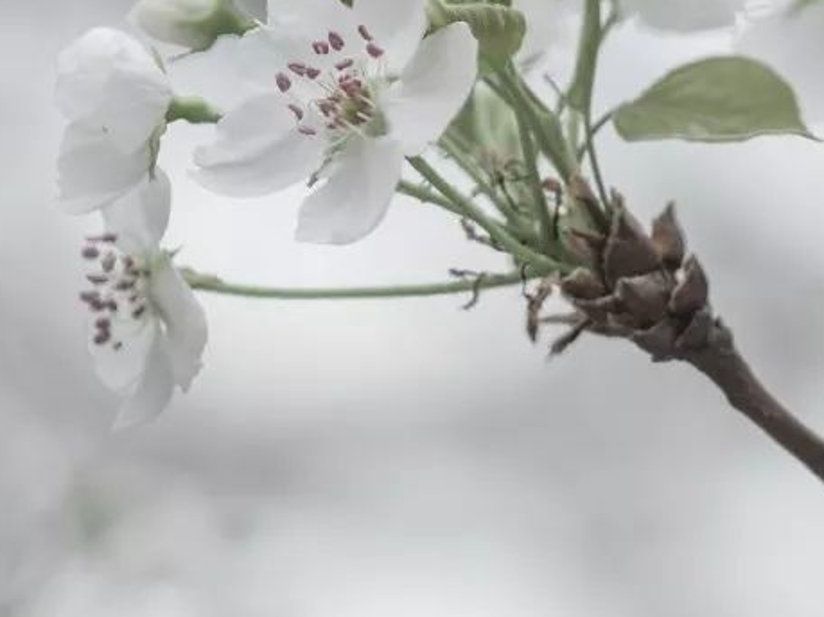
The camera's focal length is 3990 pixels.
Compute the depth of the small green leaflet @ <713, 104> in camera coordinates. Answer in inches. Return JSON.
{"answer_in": 15.3}
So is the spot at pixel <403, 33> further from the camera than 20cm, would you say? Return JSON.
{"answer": true}
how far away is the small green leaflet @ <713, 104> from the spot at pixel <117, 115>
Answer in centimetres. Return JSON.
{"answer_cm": 5.8}
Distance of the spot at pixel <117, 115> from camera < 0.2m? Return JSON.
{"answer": false}
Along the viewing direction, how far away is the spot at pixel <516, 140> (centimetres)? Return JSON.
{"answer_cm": 40.0}
